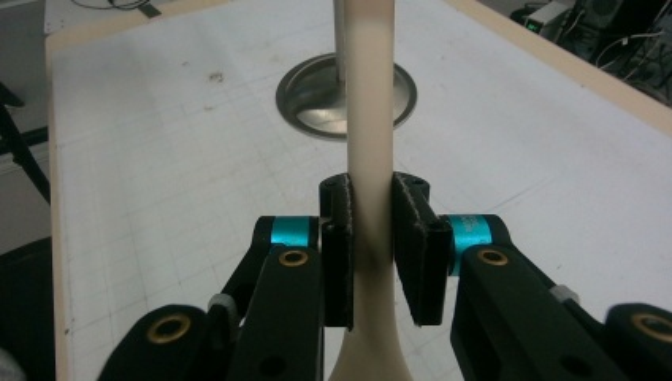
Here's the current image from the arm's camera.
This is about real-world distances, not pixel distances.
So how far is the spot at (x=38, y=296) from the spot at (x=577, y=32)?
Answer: Straight line: 1.798 m.
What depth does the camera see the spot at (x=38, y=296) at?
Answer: The spot at (x=38, y=296) sits about 0.336 m away.
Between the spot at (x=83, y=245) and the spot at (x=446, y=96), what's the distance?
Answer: It's about 0.352 m.
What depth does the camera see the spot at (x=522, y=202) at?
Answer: About 0.273 m.
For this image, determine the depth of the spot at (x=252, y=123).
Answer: Roughly 0.341 m.
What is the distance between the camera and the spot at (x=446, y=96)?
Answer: Looks like 0.357 m.
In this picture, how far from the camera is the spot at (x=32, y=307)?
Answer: Close to 0.326 m.
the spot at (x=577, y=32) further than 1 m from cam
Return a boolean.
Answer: true
